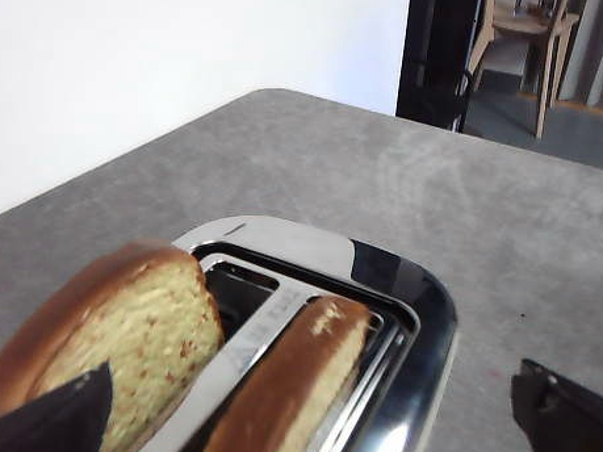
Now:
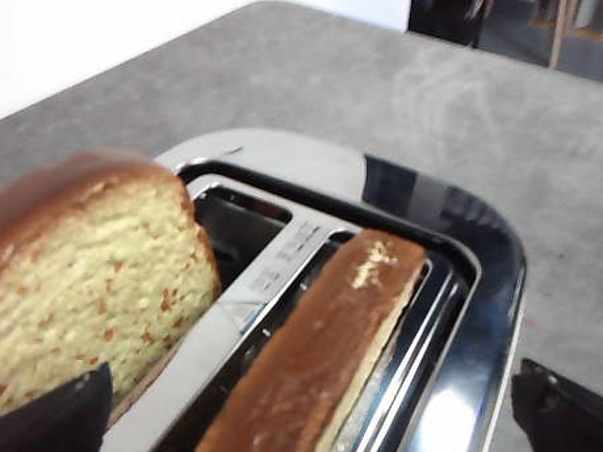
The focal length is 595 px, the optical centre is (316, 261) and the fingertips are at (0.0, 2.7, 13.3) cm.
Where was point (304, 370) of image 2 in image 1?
[279, 386]
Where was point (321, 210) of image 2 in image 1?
[301, 280]
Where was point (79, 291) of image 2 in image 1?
[126, 341]
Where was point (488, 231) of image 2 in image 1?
[427, 294]
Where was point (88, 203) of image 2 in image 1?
[136, 279]
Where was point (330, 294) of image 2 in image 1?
[297, 338]
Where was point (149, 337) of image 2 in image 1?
[170, 377]
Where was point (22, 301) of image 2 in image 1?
[92, 347]
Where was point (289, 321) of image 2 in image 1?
[270, 355]
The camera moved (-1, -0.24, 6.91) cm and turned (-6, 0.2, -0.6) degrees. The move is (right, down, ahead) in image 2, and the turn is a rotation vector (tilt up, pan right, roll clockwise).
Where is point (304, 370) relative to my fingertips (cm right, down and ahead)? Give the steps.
Match in image 1: (279, 386)
Lens distortion: small
With the camera's turn undone = (279, 386) rotated by (6, -0.2, 0.6) degrees = (277, 322)
Shift in y = 322 − 370 = -48 px
Pixels from centre = 322 − 261 = 61 px
Depth = (focal length × move down − pixels from centre × move ahead) ÷ shift = (595 × (-0.24) − 61 × 6.91) ÷ (-48) = (-142.8 − 421.51) ÷ (-48) = -564.31 ÷ (-48) = 11.8 cm
Right of the camera = (x − centre x) × depth ÷ focal length = (304 − 316) × 11.8 ÷ 595 = -0.2 cm
Down from the camera = (y − centre y) × depth ÷ focal length = (370 − 261) × 11.8 ÷ 595 = 2.2 cm
Offset = (right, down, depth) − fingertips = (-0.2, 2.2, 11.8) − (0.0, 2.7, 13.3) = (-0.2, -0.5, -1.5) cm
Between the fingers? yes
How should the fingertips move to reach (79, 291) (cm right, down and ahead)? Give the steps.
Match in image 1: (126, 341)
Lens distortion: small
With the camera's turn undone = (126, 341) rotated by (6, -0.2, 0.6) degrees = (125, 276)
Shift in x = 125 − 79 = 46 px
Pixels from centre = 125 − 316 = -191 px
Depth = (focal length × move right − pixels from centre × move ahead) ÷ shift = (595 × (-1) − (-191) × 6.91) ÷ 46 = (-595 − (-1319.81)) ÷ 46 = 724.81 ÷ 46 = 15.8 cm
Right of the camera = (x − centre x) × depth ÷ focal length = (79 − 316) × 15.8 ÷ 595 = -6.3 cm
Down from the camera = (y − centre y) × depth ÷ focal length = (291 − 261) × 15.8 ÷ 595 = 0.8 cm
Offset = (right, down, depth) − fingertips = (-6.3, 0.8, 15.8) − (0.0, 2.7, 13.3) = (-6.3, -1.9, 2.5) cm
Between the fingers? no
